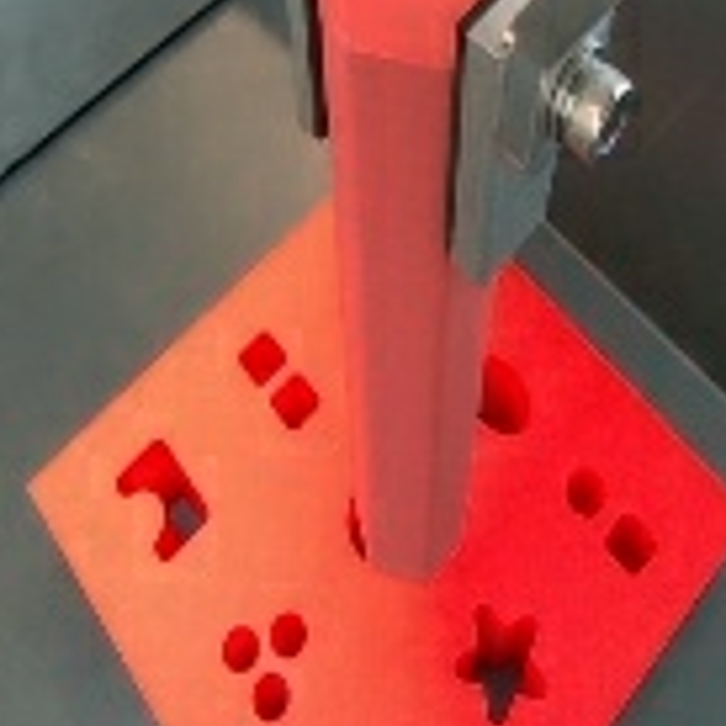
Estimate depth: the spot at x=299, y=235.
42.6 cm
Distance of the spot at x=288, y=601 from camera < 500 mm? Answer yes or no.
Yes
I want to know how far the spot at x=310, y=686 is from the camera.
33.7 cm
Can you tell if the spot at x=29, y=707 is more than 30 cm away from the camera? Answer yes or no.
Yes
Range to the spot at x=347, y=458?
37.6 cm
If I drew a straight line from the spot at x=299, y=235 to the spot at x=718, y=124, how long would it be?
20.2 cm
